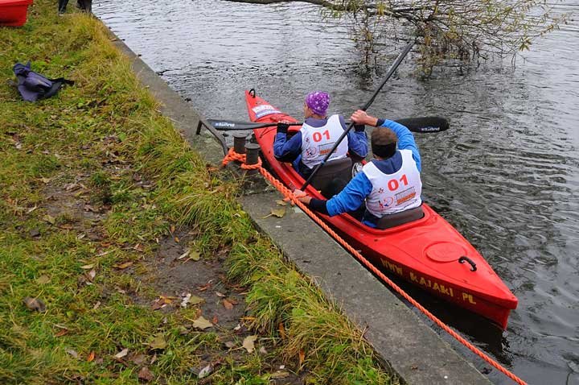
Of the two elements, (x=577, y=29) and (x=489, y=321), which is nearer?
(x=489, y=321)

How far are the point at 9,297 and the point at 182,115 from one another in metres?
4.28

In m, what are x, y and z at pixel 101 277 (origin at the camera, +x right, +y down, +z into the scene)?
(-1.50, 0.68, 4.01)

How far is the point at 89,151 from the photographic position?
620 centimetres

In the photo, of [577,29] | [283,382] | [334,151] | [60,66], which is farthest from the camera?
[577,29]

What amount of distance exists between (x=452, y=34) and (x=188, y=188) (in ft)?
26.0

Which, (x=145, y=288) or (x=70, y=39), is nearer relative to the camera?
(x=145, y=288)

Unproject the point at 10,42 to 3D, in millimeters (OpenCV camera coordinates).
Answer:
(-5773, -3098, 10352)

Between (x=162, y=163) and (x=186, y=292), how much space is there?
215 centimetres

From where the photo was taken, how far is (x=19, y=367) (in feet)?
9.30

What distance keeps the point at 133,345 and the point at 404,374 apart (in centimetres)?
177

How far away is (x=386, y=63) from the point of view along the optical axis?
1295 cm

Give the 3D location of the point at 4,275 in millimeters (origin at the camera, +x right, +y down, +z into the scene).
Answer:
(-2108, 615, 3705)

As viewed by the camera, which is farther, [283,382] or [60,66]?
[60,66]

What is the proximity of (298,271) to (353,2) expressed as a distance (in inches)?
313

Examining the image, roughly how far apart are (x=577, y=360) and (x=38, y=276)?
14.8ft

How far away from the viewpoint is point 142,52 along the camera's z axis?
13.3m

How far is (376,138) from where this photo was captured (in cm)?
483

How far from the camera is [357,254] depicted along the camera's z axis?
183 inches

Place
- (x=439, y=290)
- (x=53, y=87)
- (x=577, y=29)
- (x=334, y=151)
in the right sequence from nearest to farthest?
(x=439, y=290) < (x=334, y=151) < (x=53, y=87) < (x=577, y=29)

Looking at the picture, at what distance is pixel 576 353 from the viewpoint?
4379 mm

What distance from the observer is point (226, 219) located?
470 centimetres

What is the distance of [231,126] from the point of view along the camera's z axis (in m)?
6.43
